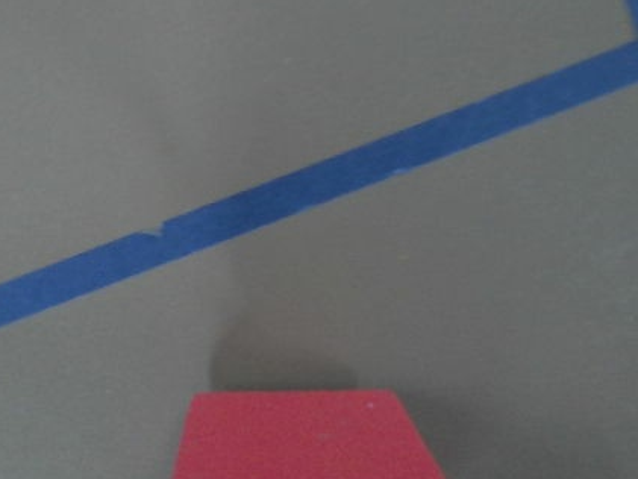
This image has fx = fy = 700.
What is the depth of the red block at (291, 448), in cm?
14.0
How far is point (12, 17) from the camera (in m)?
0.171
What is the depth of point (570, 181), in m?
0.175
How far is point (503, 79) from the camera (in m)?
0.174
